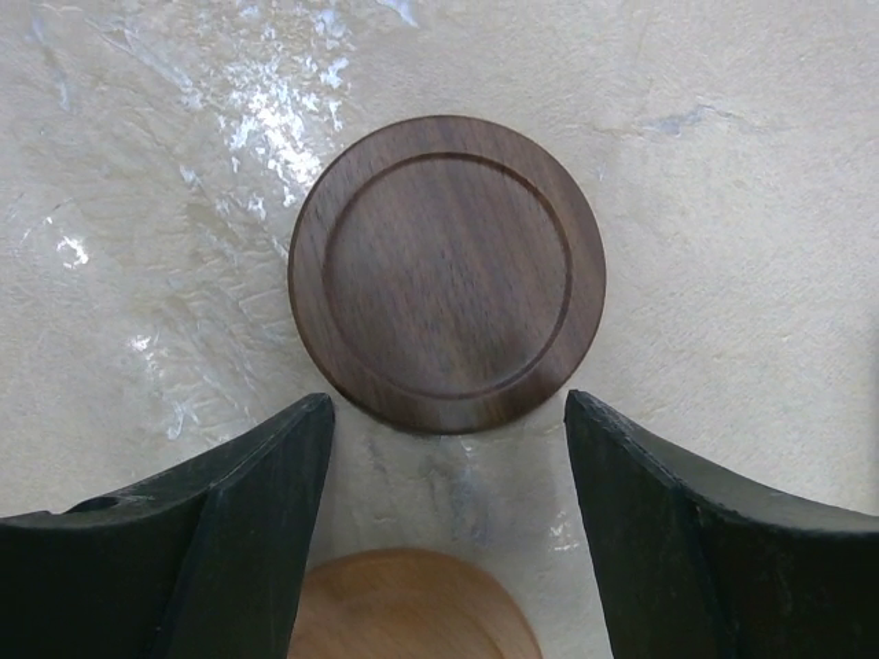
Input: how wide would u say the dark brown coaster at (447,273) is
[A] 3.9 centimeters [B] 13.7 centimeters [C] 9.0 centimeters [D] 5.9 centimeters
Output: C
